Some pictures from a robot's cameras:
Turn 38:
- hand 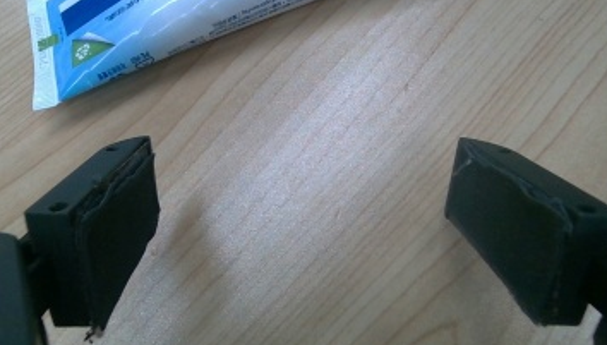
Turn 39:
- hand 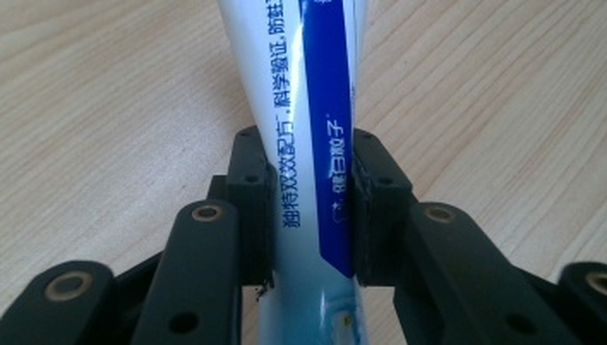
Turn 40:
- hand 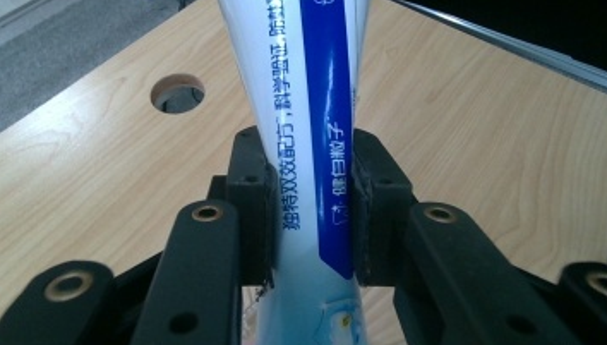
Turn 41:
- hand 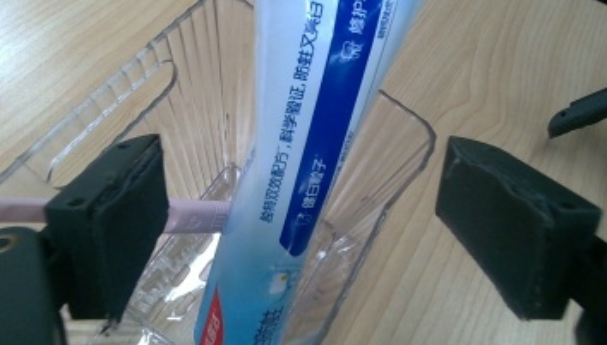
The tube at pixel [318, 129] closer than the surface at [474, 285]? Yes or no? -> yes
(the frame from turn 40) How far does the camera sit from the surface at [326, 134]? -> Seen from the camera, the surface at [326, 134] lies at a depth of 9.0 centimeters.
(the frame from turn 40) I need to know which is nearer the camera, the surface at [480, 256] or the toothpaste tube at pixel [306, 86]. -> Between the surface at [480, 256] and the toothpaste tube at pixel [306, 86], the lens is nearest to the surface at [480, 256].
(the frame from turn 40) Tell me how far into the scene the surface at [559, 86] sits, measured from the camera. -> The depth at the surface at [559, 86] is 36.6 centimeters.
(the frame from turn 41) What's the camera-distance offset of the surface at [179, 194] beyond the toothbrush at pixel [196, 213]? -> Compared with the toothbrush at pixel [196, 213], the surface at [179, 194] is farther from the lens by 9.8 centimeters.
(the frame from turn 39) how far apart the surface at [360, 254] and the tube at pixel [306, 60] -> A straight line from the surface at [360, 254] to the tube at pixel [306, 60] would be 4.7 centimeters long.
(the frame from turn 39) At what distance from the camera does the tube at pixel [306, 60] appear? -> The depth at the tube at pixel [306, 60] is 8.7 centimeters.
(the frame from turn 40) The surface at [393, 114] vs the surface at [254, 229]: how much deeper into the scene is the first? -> The surface at [393, 114] is more remote from the camera than the surface at [254, 229] by 24.9 centimeters.
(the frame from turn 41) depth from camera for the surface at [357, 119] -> The z-distance from the camera to the surface at [357, 119] is 9.8 centimeters.
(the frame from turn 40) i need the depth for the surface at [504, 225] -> From where the picture was taken, the surface at [504, 225] is about 28.5 centimeters away.
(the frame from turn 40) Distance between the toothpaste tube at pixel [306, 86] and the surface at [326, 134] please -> Taking depth into account, the toothpaste tube at pixel [306, 86] and the surface at [326, 134] are 1.2 centimeters apart.
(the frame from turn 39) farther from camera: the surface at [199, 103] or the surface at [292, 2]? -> Ranking the surface at [199, 103] and the surface at [292, 2] by depth, the farther comes out as the surface at [199, 103].
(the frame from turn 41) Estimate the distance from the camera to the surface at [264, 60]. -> The distance between the lens and the surface at [264, 60] is 9.4 centimeters.
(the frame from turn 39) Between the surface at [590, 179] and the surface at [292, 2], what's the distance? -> The surface at [292, 2] lies at a distance from the surface at [590, 179] of about 18.4 centimeters.
